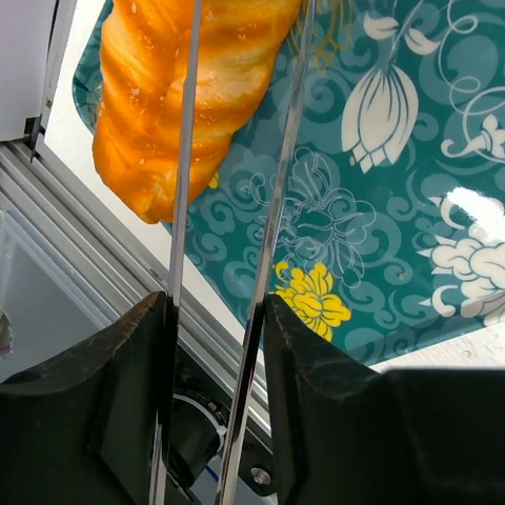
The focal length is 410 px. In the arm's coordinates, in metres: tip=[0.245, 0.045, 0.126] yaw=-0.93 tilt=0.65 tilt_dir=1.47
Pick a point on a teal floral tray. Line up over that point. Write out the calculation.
Teal floral tray: pixel (428, 225)
Where the gripper would land: (318, 209)
Error right in the image ~ 0.058 m
Error up in the image ~ 0.003 m
Image right, in the arm's axes = (cos(yaw), sin(yaw)) = (cos(-0.93), sin(-0.93)) = (0.598, -0.802)
Image up, in the arm's axes = (-sin(yaw), cos(yaw)) = (0.802, 0.598)
Move = error right * image right + error up * image up = 0.058 * (0.598, -0.802) + 0.003 * (0.802, 0.598) = (0.037, -0.045) m
New position = tip + move = (0.245, 0.045) + (0.037, -0.045) = (0.282, 0.000) m
Distance to move = sqrt(0.037**2 + (-0.045)**2) = 0.058 m
Already lined up (within 0.02 m)? 0.058 >= 0.02, so no
